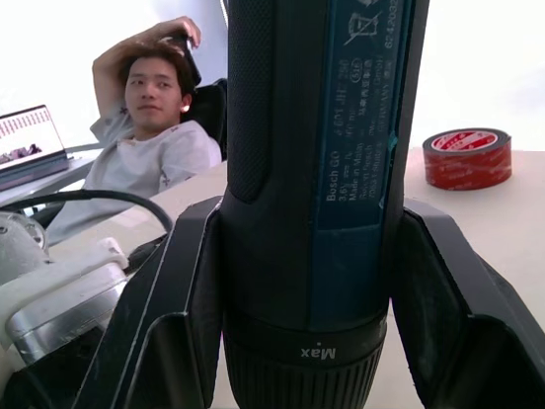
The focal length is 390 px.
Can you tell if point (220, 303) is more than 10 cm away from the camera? No.
